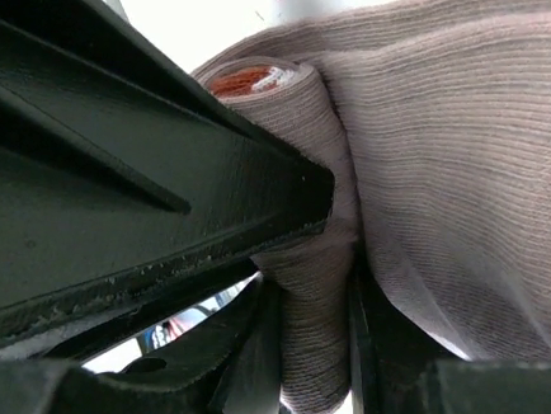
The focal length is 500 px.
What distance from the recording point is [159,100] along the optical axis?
0.090m

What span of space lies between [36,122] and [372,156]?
0.210 ft

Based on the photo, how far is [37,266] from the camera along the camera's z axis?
6.8 centimetres

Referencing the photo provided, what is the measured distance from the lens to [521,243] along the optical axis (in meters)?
0.075

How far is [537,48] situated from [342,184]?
2.28 inches

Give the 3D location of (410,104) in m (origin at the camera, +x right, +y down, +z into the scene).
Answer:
(0.025, -0.019, 0.089)

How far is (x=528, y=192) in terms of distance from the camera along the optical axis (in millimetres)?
72

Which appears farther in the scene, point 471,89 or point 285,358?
point 285,358

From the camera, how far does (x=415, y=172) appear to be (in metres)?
0.096

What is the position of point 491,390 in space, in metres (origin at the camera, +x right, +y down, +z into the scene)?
(0.014, 0.012, 0.031)

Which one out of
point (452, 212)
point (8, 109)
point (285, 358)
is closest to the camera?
point (8, 109)

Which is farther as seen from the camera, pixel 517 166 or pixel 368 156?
pixel 368 156

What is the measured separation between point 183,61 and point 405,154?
0.122 m

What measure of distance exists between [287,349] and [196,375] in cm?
6.3

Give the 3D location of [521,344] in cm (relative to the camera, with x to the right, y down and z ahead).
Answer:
(4.8, 2.7, 9.2)

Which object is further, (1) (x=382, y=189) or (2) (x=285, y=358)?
(2) (x=285, y=358)

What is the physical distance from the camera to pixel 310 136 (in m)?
0.109

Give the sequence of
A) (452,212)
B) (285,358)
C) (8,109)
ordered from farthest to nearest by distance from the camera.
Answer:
(285,358)
(452,212)
(8,109)

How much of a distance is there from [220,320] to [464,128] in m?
0.058

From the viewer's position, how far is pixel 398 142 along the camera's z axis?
0.317ft

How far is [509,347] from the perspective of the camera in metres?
0.095

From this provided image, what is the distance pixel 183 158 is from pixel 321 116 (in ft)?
0.114

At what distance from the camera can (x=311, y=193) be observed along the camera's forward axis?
0.101 m
